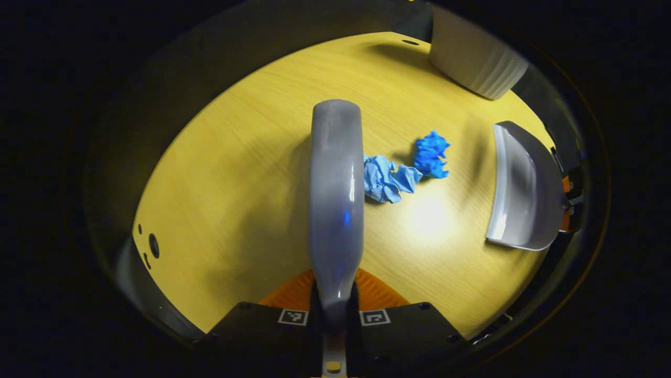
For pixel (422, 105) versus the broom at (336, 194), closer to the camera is the broom at (336, 194).
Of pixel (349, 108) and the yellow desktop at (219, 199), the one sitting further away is the yellow desktop at (219, 199).
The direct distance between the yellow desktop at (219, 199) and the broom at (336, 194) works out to 6 inches.
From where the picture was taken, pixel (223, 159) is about 7 inches away.
